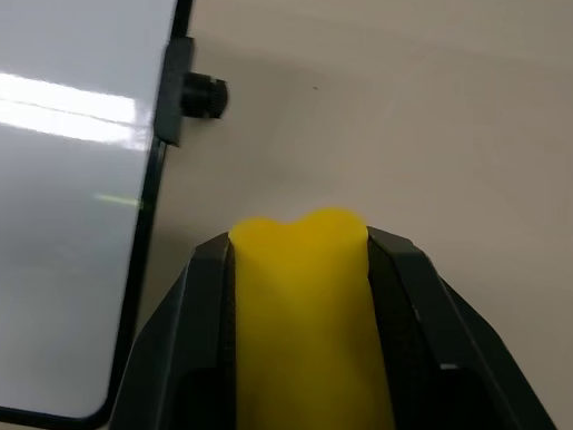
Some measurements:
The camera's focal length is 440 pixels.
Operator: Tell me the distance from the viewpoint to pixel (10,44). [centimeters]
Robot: 13.1 cm
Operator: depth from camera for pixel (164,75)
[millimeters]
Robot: 137 mm
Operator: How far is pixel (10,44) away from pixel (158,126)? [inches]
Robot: 2.1 in
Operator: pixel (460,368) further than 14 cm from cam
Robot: no
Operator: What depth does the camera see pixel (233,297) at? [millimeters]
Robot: 83 mm
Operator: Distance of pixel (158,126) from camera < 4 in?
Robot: no
